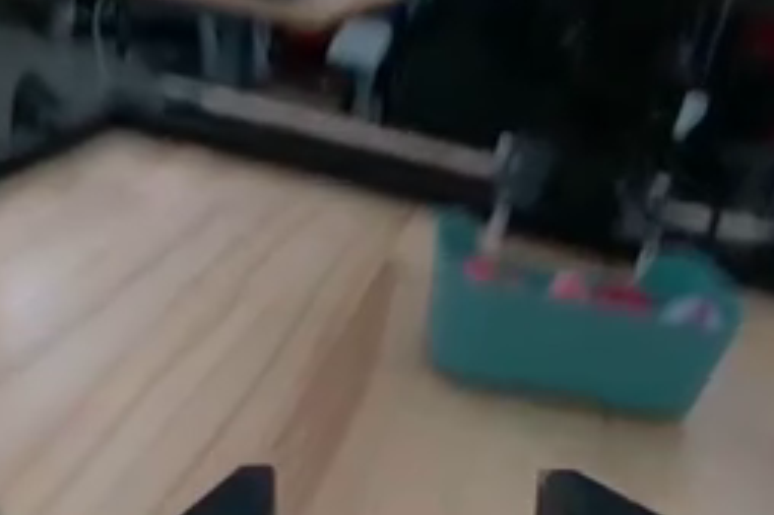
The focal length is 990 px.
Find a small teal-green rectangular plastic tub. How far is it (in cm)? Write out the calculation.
Position in the image: (516, 339)
Edges: (433, 296), (728, 343)
Size in pixels = √((728 − 433)² + (343 − 296)²) = 299 px
Physical size ≈ 14.2 cm
Distance = focal length × physical size ÷ size in pixels = 990 × 14.2 ÷ 299 = 47.0 cm
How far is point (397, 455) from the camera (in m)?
0.429
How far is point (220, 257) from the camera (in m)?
0.595
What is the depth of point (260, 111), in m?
0.861
